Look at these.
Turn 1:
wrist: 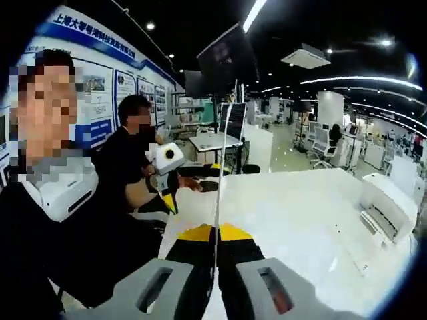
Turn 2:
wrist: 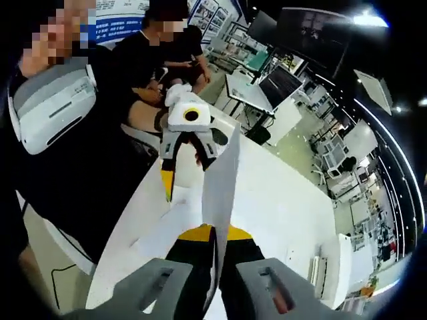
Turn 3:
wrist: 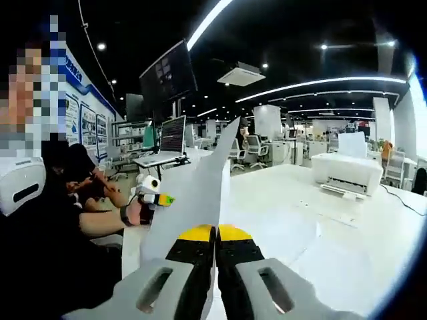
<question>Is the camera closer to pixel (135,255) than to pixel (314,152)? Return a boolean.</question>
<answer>true</answer>
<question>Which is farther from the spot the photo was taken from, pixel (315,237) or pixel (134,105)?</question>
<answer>pixel (134,105)</answer>
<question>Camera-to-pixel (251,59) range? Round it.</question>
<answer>about 253 cm</answer>
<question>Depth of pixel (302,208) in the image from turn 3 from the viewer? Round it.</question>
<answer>about 41 cm</answer>
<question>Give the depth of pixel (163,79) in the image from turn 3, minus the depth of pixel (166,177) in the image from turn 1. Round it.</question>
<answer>45 cm</answer>
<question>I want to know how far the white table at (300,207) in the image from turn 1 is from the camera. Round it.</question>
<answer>about 47 cm</answer>
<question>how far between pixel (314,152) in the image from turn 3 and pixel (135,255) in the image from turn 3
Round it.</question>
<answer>about 579 cm</answer>
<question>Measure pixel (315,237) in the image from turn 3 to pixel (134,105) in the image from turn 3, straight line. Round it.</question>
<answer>about 183 cm</answer>
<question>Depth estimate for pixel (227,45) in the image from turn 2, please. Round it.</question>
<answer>about 343 cm</answer>
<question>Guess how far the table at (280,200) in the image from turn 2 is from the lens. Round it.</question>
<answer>about 54 cm</answer>
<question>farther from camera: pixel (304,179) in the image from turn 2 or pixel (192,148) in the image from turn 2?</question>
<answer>pixel (304,179) in the image from turn 2</answer>
